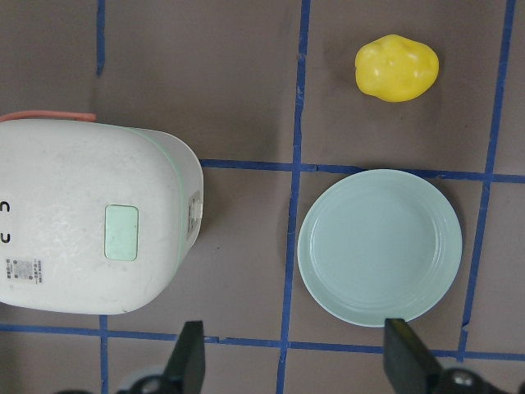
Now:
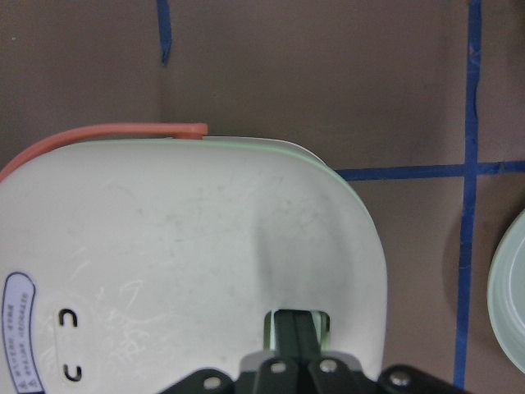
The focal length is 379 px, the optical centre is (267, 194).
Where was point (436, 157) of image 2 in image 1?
[274, 157]
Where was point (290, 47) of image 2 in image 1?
[183, 74]
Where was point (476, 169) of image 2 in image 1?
[299, 167]
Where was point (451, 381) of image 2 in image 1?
[281, 313]
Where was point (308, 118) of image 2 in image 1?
[192, 122]
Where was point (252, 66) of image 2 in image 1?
[157, 83]
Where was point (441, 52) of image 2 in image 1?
[279, 89]
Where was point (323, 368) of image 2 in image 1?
on the gripper
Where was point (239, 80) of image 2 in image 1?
[148, 92]
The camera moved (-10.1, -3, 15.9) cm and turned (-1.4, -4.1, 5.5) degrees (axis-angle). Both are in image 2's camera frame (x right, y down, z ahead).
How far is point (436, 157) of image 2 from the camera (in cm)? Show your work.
Match in image 1: (274, 157)
Lens distortion: small
Corrected for the turn = (274, 157) rotated by (1.4, 4.1, -5.5) degrees = (297, 146)
Parallax in x = 297 − 436 = -139 px
Pixels from centre = 297 − 267 = 30 px
Depth = (focal length × move right − pixels from centre × move ahead) / parallax = (379 × (-10.1) − 30 × 15.9) / (-139) = (-3827.9 − 477) / (-139) = -4304.9 / (-139) = 31.0 cm
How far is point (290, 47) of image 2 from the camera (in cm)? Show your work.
Match in image 1: (183, 74)
Lens distortion: small
Corrected for the turn = (183, 74) rotated by (1.4, 4.1, -5.5) degrees = (199, 73)
Parallax in x = 199 − 290 = -91 px
Pixels from centre = 199 − 267 = -68 px
Depth = (focal length × move right − pixels from centre × move ahead) / parallax = (379 × (-10.1) − (-68) × 15.9) / (-91) = (-3827.9 − (-1081.2)) / (-91) = -2746.7 / (-91) = 30.2 cm
